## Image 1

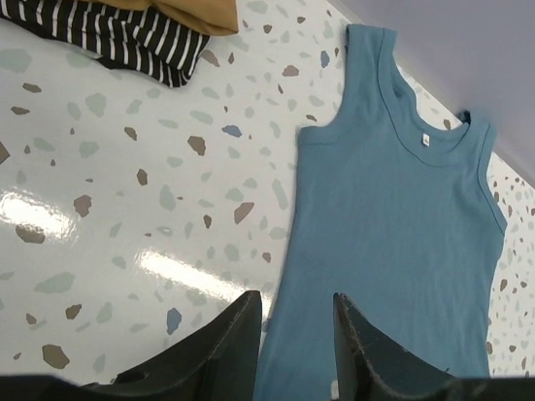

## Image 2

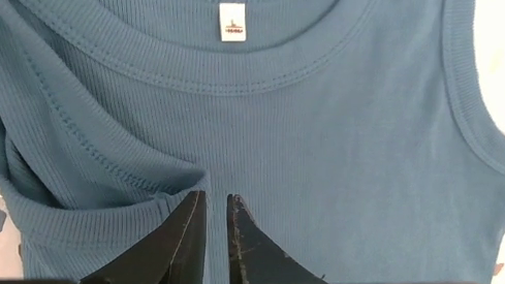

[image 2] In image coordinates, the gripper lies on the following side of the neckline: right.
